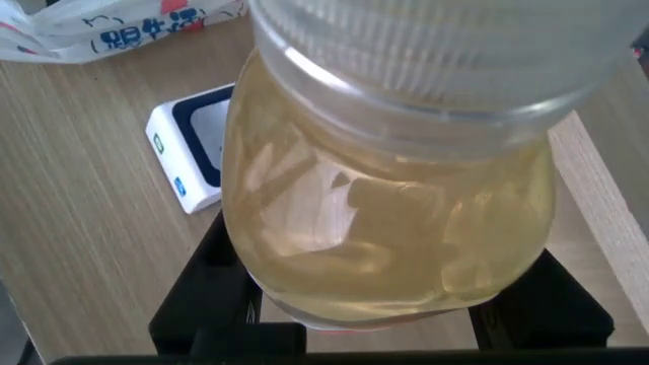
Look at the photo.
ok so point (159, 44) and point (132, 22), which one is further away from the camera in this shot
point (159, 44)

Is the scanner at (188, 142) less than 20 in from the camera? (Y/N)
Y

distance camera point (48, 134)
approx. 11.2 in

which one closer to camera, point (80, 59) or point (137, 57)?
point (80, 59)

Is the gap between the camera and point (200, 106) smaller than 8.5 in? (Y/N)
N

